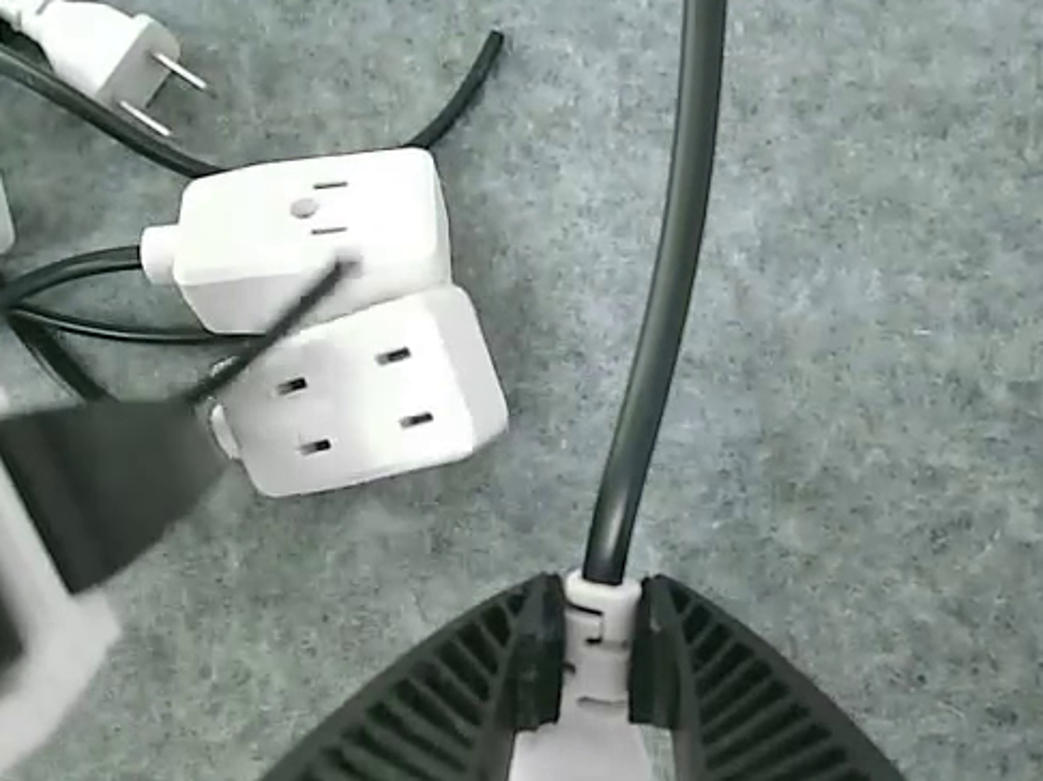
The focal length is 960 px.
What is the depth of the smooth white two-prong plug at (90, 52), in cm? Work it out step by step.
Physical size ~ 1.8 cm
Edges: (73, 84), (114, 8)
Apparent size = sqrt((114 - 73)**2 + (84 - 8)**2) = 86 px
Depth = focal length * physical size / apparent size = 960 * 1.8 / 86 = 20.1 cm
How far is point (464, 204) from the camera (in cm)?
21.1
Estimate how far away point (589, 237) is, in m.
0.209
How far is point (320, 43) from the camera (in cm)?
21.7
